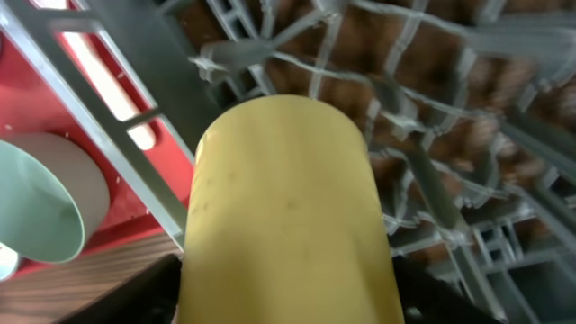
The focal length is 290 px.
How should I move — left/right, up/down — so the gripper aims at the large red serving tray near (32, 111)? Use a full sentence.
The move is 21.9 centimeters to the left and 0.7 centimeters up.
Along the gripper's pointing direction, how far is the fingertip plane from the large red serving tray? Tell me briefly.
Something like 17.1 centimeters.
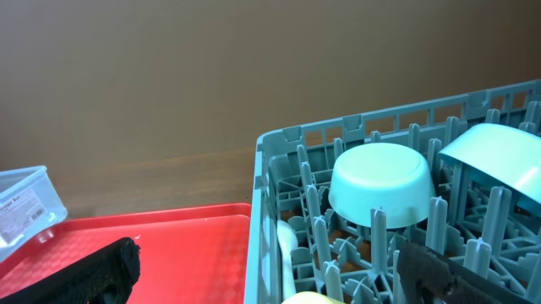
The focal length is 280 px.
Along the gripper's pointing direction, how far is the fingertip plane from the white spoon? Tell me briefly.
Something like 16.1 centimeters.
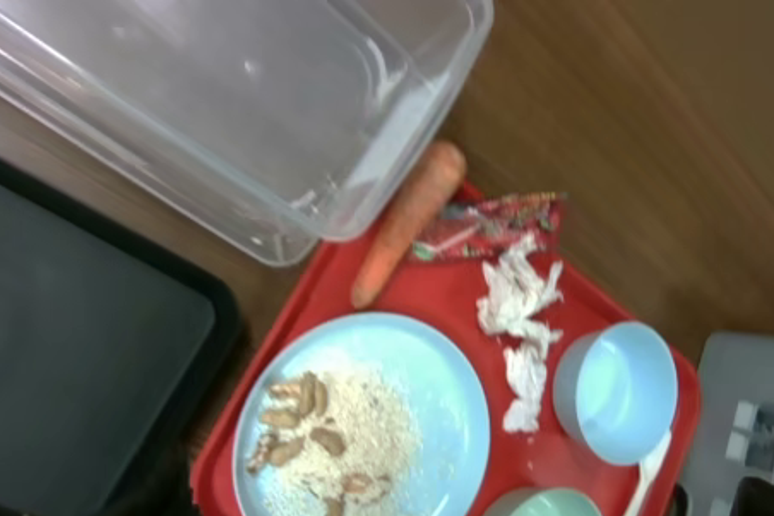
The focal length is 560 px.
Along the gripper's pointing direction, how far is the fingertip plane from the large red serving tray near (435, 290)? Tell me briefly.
Something like 31.9 centimeters.
